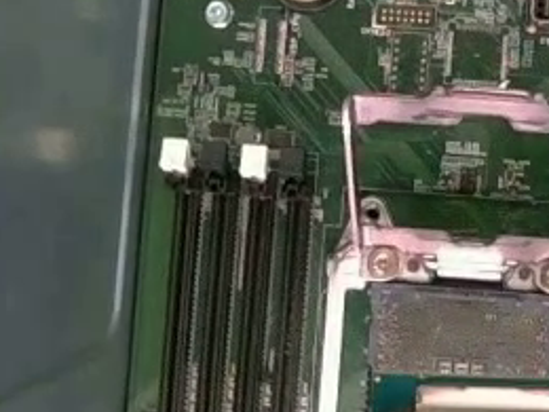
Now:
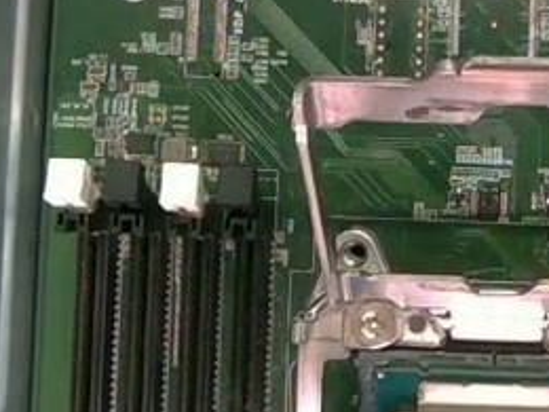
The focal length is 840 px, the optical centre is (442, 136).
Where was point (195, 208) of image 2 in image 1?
[262, 177]
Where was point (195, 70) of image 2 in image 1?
[261, 79]
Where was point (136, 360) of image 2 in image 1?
[212, 283]
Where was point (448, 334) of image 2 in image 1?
[435, 273]
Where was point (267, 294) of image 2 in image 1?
[307, 241]
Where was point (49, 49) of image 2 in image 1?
[156, 60]
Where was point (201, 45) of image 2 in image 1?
[266, 61]
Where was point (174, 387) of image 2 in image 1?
[238, 304]
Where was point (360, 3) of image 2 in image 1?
[381, 35]
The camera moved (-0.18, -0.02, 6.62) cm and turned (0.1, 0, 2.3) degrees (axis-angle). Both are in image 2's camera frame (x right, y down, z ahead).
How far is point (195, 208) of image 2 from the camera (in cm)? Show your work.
Match in image 1: (262, 177)
Lens distortion: small
Corrected for the turn = (262, 177) rotated by (-0.1, 0, -2.3) degrees = (264, 186)
Disparity in x = 264 - 195 = 69 px
Pixels from centre = 264 - 442 = -178 px
Depth = (focal length · move right - pixels from centre · move ahead) / disparity = (840 · (-0.18) - (-178) · 6.62) / 69 = (-151.2 - (-1178.36)) / 69 = 1027.16 / 69 = 14.9 cm
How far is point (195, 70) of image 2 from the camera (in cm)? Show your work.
Match in image 1: (261, 79)
Lens distortion: small
Corrected for the turn = (261, 79) rotated by (-0.1, 0, -2.3) degrees = (259, 88)
Disparity in x = 259 - 195 = 64 px
Pixels from centre = 259 - 442 = -183 px
Depth = (focal length · move right - pixels from centre · move ahead) / disparity = (840 · (-0.18) - (-183) · 6.62) / 64 = (-151.2 - (-1211.46)) / 64 = 1060.26 / 64 = 16.6 cm
